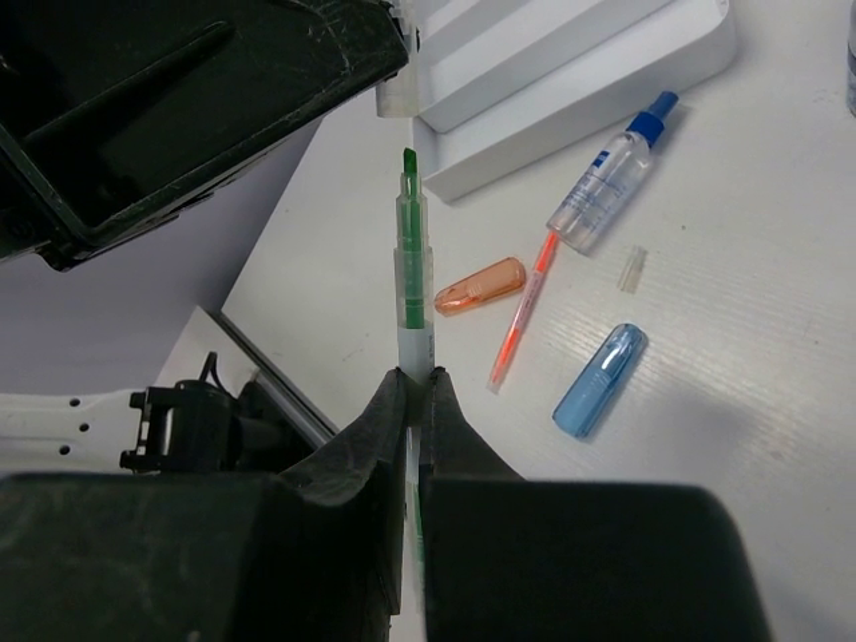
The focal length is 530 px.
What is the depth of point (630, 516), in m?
0.032
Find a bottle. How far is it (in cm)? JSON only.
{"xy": [619, 167], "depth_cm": 37.6}
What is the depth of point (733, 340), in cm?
31.8
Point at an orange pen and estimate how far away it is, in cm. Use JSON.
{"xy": [549, 250], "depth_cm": 41.2}
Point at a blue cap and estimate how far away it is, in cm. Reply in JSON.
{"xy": [649, 126], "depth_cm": 37.2}
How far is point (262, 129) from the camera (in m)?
0.112
